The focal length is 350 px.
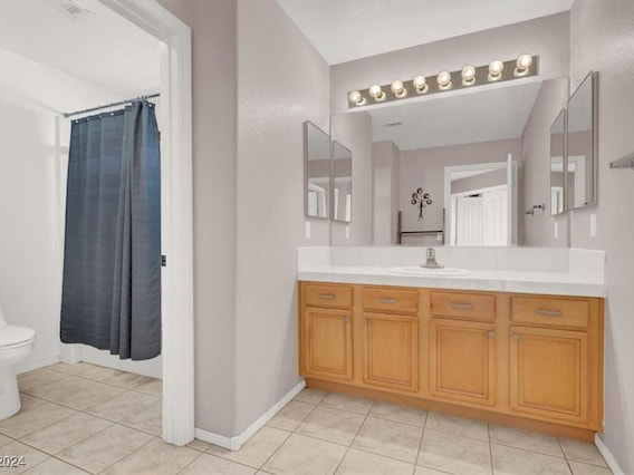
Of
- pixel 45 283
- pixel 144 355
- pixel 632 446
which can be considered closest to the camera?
pixel 632 446

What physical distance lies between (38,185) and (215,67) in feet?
6.83

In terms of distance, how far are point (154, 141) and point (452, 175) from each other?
7.13ft

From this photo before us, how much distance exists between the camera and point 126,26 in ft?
7.19

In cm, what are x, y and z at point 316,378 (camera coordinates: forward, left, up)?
(239, 0, -97)

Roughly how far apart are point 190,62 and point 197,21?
0.72 feet

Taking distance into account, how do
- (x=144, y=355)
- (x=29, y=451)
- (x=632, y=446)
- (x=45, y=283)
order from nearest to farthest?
1. (x=632, y=446)
2. (x=29, y=451)
3. (x=144, y=355)
4. (x=45, y=283)

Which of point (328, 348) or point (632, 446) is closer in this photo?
point (632, 446)

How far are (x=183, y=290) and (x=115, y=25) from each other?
1754 mm

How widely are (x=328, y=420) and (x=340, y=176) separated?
1763 mm

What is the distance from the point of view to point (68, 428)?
6.39 feet

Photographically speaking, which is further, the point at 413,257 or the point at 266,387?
the point at 413,257

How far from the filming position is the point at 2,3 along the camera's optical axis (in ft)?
6.55

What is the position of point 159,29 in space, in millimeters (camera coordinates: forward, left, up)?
(1684, 761, 1004)

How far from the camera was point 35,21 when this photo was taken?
2.17m

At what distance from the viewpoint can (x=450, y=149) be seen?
2.55 meters

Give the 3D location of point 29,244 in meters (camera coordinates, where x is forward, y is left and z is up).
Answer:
(2.78, 2.28, -0.06)

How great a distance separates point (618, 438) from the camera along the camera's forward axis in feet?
4.93

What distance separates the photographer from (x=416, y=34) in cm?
244

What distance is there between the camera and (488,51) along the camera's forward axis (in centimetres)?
241

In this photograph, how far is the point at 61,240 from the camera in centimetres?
297

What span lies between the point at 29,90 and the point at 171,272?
2197 mm

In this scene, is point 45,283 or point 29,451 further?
point 45,283
